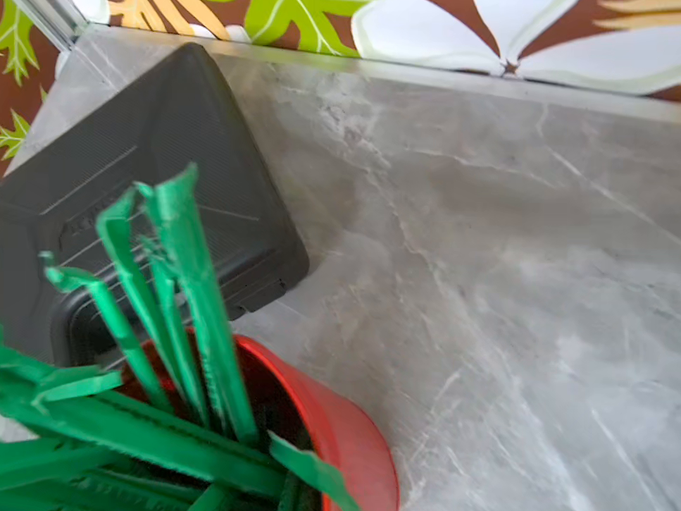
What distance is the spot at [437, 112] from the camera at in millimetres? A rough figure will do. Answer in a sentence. Measured from the camera, the spot at [437, 112] is 353 mm away.
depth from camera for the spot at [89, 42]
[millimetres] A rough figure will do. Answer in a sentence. Measured from the camera, the spot at [89, 42] is 495 mm away.
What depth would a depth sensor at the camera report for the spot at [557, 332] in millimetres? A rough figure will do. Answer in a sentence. Judging by eye, the spot at [557, 332] is 287 mm from the camera.
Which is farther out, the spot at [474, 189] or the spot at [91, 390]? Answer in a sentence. Seen from the camera, of the spot at [474, 189] and the spot at [91, 390] the further one is the spot at [474, 189].
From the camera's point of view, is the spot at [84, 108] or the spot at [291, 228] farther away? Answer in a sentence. Between the spot at [291, 228] and the spot at [84, 108], the object deeper in the scene is the spot at [84, 108].
